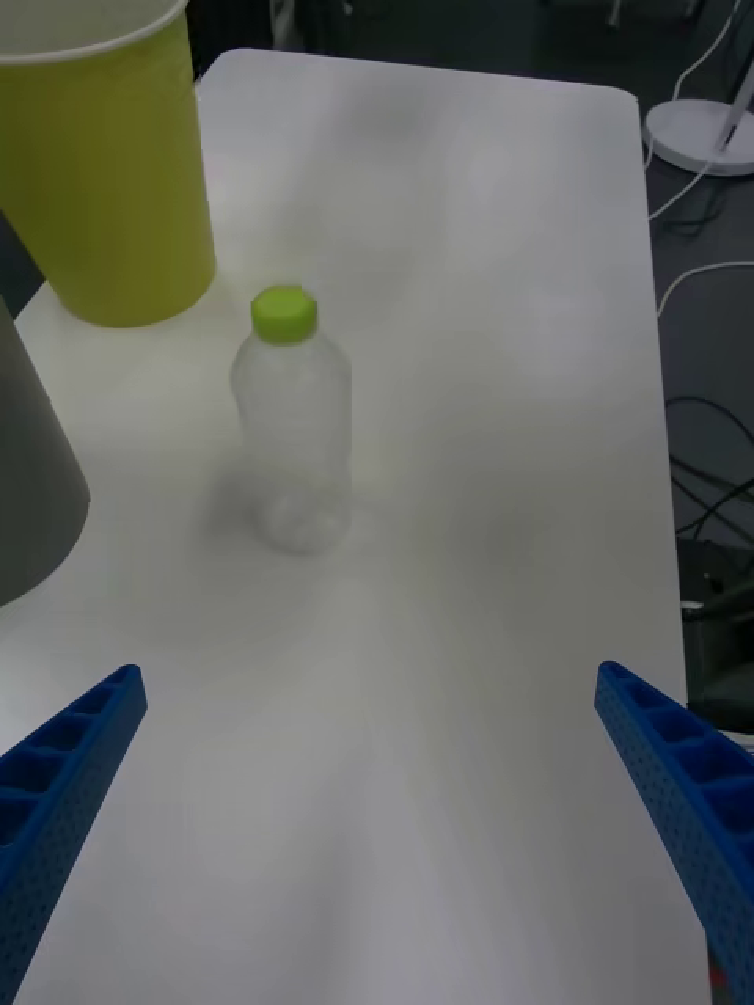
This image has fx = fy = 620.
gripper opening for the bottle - 2.5 inches
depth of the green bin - 17.6 inches
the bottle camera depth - 12.9 inches
